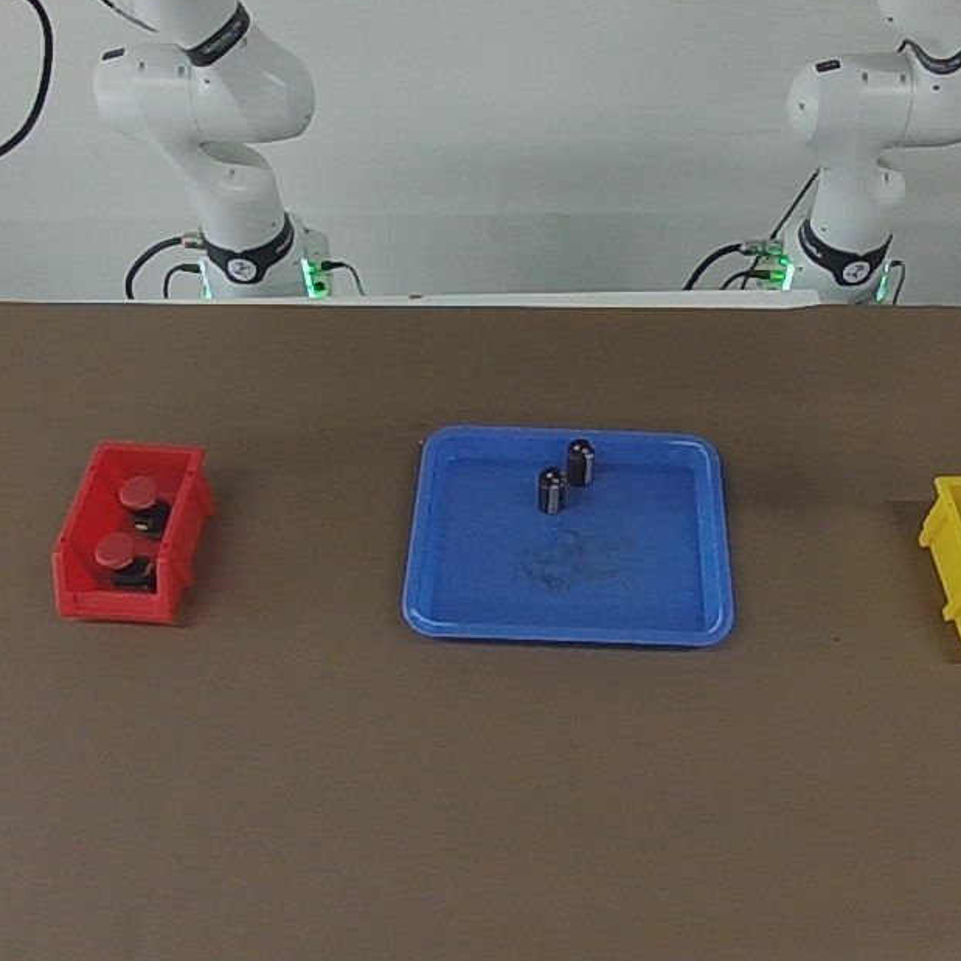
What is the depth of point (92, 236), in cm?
188.9
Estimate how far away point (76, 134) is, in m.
1.700
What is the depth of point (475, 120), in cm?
171.8
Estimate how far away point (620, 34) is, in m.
1.603
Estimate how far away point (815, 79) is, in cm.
111.2
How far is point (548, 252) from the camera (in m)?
1.972
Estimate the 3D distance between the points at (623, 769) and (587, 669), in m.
0.104
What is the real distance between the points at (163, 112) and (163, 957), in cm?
88.6
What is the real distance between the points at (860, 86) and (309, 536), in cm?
81.2
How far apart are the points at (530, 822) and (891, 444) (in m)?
0.603
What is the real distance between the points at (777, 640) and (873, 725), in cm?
12.1
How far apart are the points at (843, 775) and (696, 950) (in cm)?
21.6
